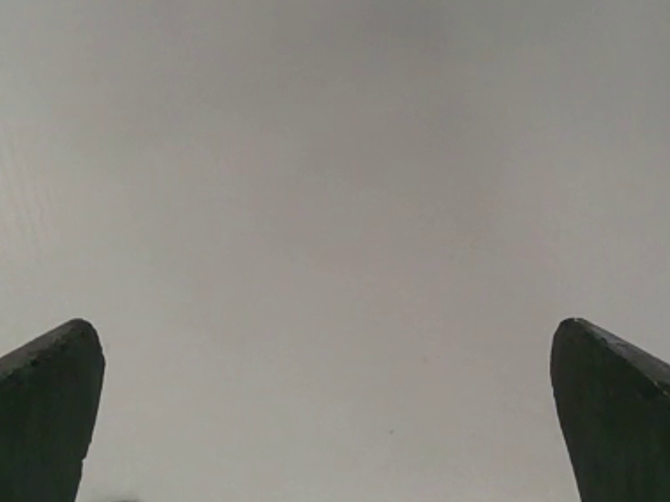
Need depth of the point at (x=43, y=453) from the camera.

11.9 cm

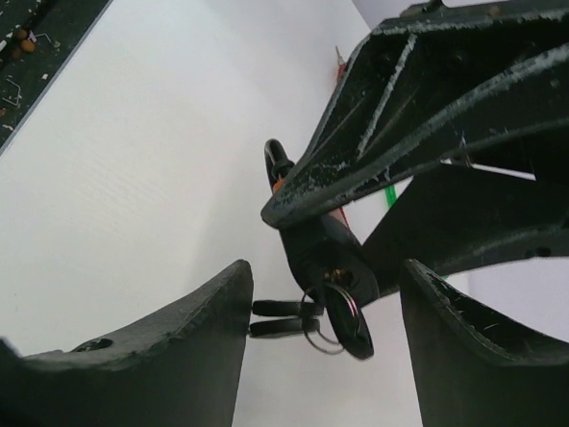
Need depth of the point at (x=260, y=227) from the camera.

34.5 cm

